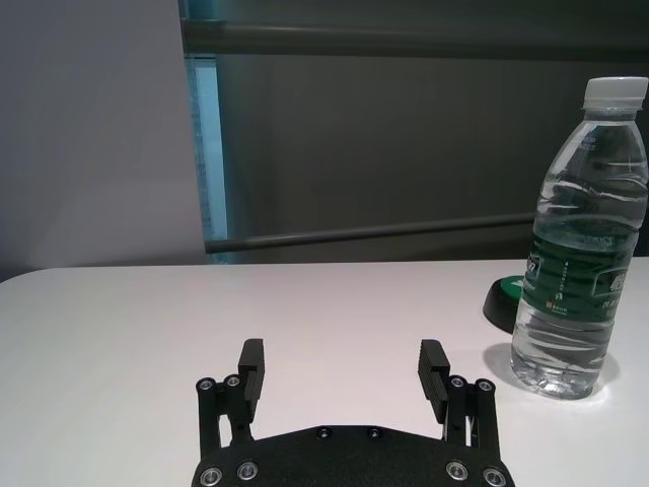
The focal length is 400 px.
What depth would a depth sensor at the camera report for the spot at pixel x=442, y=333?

About 37.8 cm.

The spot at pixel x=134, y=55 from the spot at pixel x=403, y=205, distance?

About 62.1 cm.

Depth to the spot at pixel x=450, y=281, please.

About 48.3 cm.

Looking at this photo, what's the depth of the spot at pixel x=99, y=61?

About 45.1 cm.

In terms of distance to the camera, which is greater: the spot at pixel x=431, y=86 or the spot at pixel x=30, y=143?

The spot at pixel x=431, y=86.

